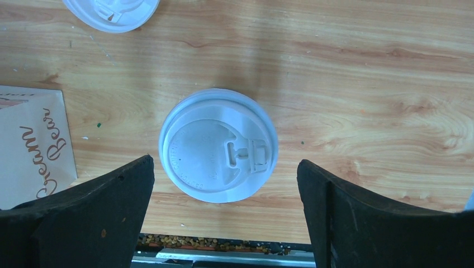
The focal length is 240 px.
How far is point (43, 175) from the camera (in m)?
0.237
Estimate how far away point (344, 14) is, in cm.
23.1
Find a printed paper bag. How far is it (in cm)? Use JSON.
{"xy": [38, 173], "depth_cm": 23.1}
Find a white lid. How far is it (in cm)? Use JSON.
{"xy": [218, 143], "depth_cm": 16.9}
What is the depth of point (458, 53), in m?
0.243
